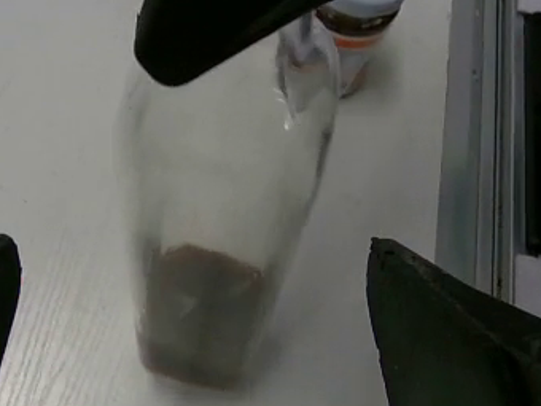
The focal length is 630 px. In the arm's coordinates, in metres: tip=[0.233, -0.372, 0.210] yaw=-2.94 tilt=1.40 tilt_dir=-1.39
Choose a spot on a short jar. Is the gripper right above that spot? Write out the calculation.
Short jar: pixel (360, 35)
Spot straight below the gripper: (160, 401)
Offset right in the picture ≈ 0.106 m
Offset up in the picture ≈ 0.194 m
Picture right, in the arm's axes = (cos(yaw), sin(yaw)) = (cos(-2.94), sin(-2.94)) = (-0.980, -0.200)
Picture up, in the arm's axes = (-sin(yaw), cos(yaw)) = (0.200, -0.980)
Move = offset right × picture right + offset up × picture up = 0.106 × (-0.980, -0.200) + 0.194 × (0.200, -0.980) = (-0.065, -0.211) m
New position = tip + move = (0.233, -0.372) + (-0.065, -0.211) = (0.168, -0.583) m
Distance to move = √((-0.065)² + (-0.211)²) = 0.221 m
Lined up (within 0.02 m)? 0.221 ≥ 0.02, so no
